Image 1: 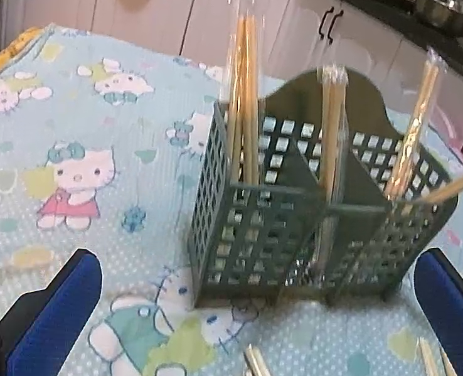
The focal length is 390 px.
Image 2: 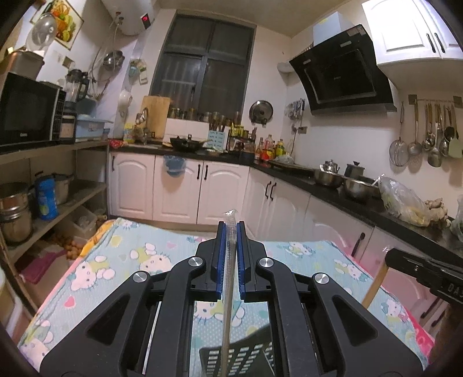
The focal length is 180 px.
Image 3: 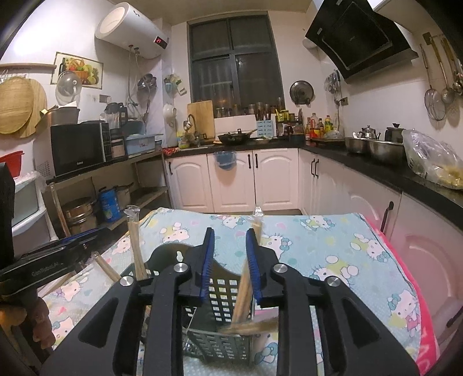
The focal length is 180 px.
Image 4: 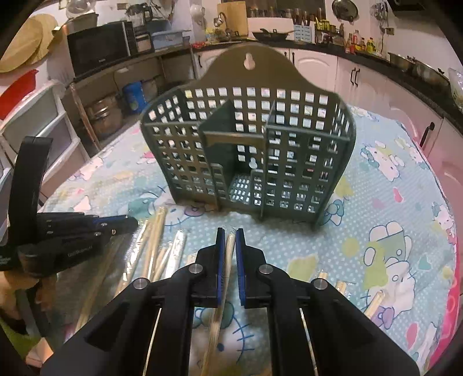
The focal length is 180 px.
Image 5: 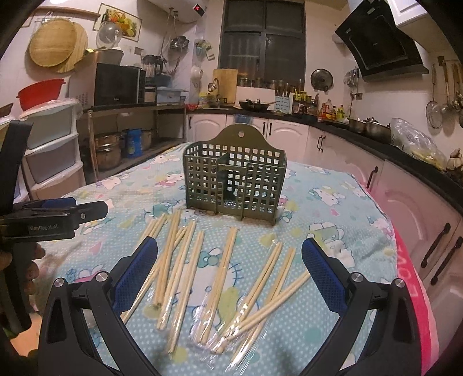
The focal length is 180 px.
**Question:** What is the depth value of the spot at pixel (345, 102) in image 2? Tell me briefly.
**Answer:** It's about 103.3 centimeters away.

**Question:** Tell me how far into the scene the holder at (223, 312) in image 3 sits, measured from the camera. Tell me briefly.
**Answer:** That's 20.4 centimeters.

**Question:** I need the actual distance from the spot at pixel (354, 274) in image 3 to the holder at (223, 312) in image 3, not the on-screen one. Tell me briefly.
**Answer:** Best guess: 26.7 centimeters.

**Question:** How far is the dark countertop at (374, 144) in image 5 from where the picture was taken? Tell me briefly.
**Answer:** It's about 48.9 centimeters away.

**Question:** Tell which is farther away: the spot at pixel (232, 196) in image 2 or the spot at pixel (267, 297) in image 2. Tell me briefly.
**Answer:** The more distant is the spot at pixel (232, 196) in image 2.

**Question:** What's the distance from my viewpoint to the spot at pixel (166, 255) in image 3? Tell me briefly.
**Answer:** Approximately 19.2 centimeters.

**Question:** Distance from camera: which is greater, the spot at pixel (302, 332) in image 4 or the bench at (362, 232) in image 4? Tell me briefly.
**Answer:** It would be the bench at (362, 232) in image 4.

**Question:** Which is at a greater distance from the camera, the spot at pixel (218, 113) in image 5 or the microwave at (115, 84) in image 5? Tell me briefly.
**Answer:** That would be the spot at pixel (218, 113) in image 5.

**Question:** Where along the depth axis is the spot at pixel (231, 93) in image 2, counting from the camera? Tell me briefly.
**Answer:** Looks like 196.5 centimeters.

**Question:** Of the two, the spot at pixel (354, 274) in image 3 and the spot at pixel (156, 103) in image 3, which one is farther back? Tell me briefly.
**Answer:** the spot at pixel (156, 103) in image 3

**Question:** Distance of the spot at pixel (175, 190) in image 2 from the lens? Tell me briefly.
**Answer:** 145.2 centimeters, roughly.

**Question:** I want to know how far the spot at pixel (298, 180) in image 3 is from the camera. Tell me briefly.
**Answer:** Depth: 152.1 centimeters.

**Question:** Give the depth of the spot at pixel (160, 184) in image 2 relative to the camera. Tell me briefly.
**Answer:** Approximately 140.3 centimeters.

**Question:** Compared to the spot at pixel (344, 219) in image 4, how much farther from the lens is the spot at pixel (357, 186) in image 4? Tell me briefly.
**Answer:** 3.0 centimeters behind.

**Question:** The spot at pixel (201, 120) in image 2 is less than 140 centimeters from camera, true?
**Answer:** no

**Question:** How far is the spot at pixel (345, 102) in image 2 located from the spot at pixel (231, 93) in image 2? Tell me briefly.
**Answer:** 135.8 centimeters

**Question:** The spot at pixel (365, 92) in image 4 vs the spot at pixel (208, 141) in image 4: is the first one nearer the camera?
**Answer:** no

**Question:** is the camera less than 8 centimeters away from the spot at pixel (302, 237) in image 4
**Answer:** no

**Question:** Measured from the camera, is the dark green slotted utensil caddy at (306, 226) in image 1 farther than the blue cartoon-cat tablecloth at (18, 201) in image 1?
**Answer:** no

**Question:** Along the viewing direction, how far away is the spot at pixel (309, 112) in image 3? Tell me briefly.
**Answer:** It's about 177.2 centimeters away.

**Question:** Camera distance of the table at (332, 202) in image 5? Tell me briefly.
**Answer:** 39.6 centimeters or so.

